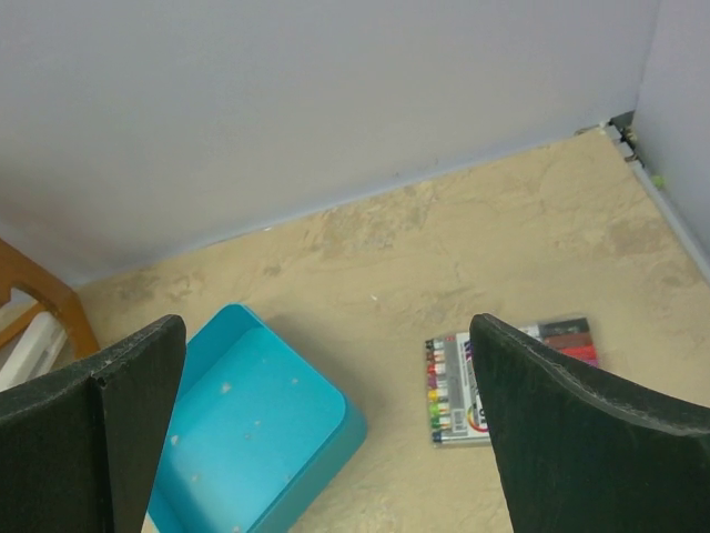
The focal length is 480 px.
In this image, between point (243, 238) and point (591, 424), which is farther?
point (243, 238)

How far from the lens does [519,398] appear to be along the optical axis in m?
0.112

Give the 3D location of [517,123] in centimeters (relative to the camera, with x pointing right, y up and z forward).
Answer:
(18.0, 15.9, 54.7)

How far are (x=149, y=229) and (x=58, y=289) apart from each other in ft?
0.480

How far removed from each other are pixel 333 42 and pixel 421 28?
81 mm

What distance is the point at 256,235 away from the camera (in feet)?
2.008

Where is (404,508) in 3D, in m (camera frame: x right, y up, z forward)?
(0.040, -0.196, 0.389)

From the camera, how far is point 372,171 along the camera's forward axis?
22.63 inches

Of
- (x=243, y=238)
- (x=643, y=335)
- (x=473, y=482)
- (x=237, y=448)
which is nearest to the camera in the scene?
(x=473, y=482)

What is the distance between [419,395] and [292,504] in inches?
5.64

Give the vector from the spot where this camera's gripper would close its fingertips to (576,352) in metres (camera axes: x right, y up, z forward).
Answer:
(0.192, -0.054, 0.258)

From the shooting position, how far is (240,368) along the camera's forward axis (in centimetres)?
50.3

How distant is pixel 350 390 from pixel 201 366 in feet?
0.539

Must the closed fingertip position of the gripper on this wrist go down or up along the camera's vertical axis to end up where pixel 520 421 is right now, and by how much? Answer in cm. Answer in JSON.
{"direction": "down", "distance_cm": 1.8}

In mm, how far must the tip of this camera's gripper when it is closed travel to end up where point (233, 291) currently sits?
443

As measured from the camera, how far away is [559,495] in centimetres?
9.3

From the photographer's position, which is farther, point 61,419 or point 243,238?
point 243,238

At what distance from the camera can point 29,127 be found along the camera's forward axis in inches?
18.34

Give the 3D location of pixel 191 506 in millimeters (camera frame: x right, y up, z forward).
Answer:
(-152, -223, 434)

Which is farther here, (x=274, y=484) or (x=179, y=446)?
(x=179, y=446)

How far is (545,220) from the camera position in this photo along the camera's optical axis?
19.82 inches

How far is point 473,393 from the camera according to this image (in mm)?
412

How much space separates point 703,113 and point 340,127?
333 millimetres

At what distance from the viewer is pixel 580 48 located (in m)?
0.484

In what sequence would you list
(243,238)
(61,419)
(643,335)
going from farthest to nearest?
(243,238), (643,335), (61,419)

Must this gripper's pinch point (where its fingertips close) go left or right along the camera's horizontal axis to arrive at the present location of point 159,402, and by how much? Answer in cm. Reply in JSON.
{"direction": "left", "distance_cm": 4.2}

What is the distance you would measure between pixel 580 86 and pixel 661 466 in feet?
1.774
